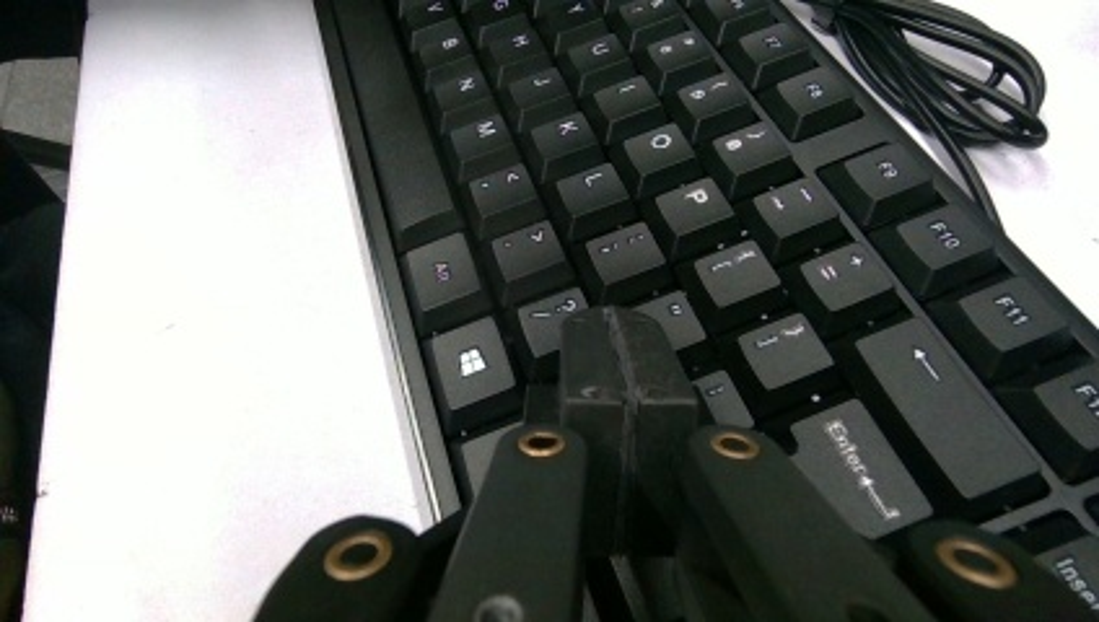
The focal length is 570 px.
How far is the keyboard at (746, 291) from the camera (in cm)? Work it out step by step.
Real span ≈ 13.8 cm
Opposite edges: (387, 291), (1056, 291)
Span in the image = 1056 − 387 = 669 px
Depth = focal length × real span / span in the image = 570 × 13.8 / 669 = 11.8 cm
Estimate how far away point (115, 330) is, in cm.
15.3
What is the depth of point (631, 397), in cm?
7.1
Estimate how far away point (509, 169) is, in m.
0.139
